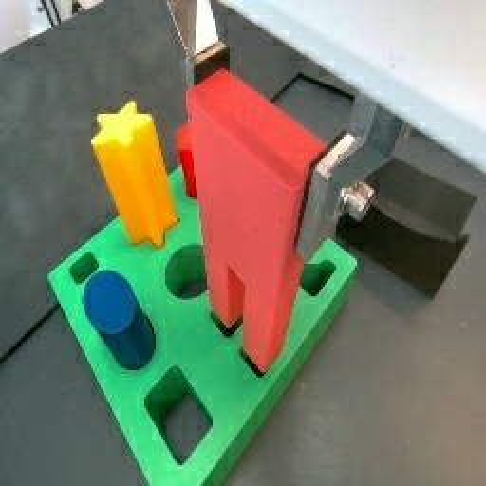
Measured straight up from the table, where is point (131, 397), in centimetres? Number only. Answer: 4.9
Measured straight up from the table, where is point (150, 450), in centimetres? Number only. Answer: 4.9
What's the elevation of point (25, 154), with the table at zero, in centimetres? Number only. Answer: 9.9
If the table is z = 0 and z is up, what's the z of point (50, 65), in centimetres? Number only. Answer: 14.0
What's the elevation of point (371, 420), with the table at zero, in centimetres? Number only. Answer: 0.0
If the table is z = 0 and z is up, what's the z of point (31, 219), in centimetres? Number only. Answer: 6.2
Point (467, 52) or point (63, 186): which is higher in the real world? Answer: point (467, 52)
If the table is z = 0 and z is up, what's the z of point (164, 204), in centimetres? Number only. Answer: 7.8
